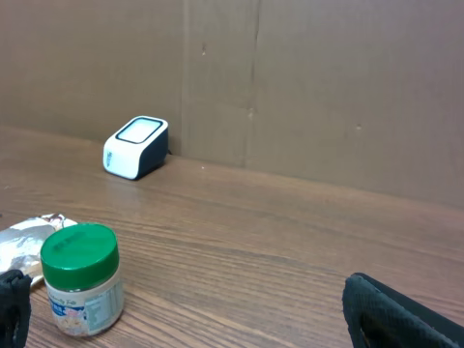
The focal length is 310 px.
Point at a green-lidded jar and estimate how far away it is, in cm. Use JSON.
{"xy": [79, 255], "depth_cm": 26.5}
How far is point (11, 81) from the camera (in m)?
0.879
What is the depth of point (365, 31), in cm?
48.4
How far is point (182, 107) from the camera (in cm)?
66.3
